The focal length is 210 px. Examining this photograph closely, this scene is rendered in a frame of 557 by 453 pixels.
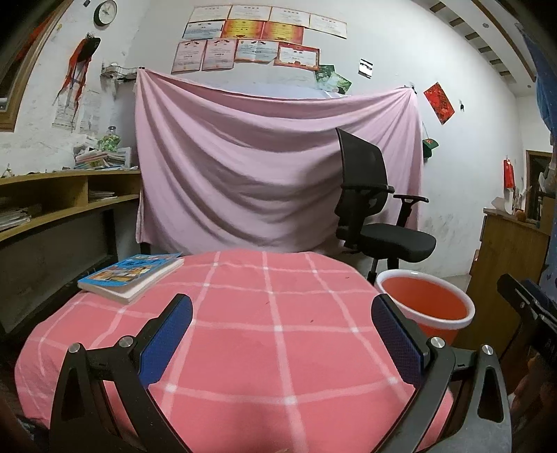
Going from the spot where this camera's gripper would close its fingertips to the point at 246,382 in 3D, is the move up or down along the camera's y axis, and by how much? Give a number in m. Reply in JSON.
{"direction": "down", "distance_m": 0.101}

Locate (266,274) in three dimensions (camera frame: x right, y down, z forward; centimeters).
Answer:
(-2.5, 7.7, 41.3)

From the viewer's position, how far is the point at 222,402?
0.14 meters

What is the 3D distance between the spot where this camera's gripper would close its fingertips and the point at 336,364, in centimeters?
13.1

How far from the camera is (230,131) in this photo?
104.8 cm

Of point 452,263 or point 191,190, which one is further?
point 452,263

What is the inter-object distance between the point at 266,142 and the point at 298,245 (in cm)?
61.4

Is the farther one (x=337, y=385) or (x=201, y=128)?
(x=201, y=128)

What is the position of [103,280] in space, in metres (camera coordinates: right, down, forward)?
(-0.292, 0.075, 0.260)

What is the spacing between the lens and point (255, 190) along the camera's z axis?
1.12 meters

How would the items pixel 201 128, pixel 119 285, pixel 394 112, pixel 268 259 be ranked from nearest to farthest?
pixel 119 285
pixel 268 259
pixel 201 128
pixel 394 112

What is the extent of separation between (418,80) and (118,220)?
247.0cm

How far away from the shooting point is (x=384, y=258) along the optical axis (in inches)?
36.30

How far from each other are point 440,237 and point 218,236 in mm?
1765

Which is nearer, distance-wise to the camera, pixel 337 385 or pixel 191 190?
pixel 337 385

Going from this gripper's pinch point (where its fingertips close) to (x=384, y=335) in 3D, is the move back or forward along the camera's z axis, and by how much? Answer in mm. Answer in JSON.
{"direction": "back", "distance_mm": 43}

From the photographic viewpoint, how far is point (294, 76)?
1044 millimetres

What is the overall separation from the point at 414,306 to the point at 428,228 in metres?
1.26

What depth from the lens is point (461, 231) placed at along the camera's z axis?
1496 millimetres

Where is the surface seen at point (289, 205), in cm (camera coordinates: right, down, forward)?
(5.7, -16.4, 118.4)

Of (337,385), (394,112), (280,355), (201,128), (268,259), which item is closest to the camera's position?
(337,385)

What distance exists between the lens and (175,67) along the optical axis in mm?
913

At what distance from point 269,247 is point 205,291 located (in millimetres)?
901

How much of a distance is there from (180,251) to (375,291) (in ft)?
3.31

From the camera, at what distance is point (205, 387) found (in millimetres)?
148

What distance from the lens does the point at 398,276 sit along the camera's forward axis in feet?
1.70

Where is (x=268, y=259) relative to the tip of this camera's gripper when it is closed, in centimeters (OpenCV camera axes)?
(-2.3, 1.8, 34.1)
